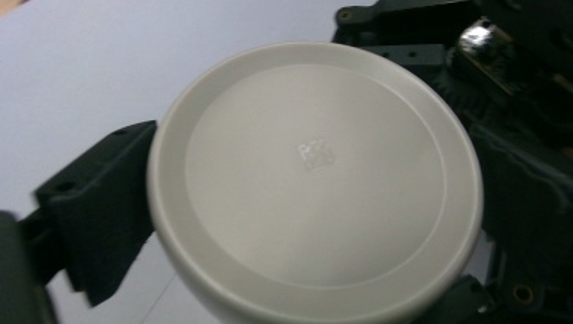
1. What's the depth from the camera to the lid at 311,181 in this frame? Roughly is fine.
approx. 3 inches
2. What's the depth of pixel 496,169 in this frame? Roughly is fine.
approx. 3 inches
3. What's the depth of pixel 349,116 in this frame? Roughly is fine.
approx. 3 inches
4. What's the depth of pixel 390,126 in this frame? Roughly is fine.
approx. 3 inches
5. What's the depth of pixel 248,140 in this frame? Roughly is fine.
approx. 3 inches
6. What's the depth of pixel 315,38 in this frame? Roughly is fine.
approx. 14 inches
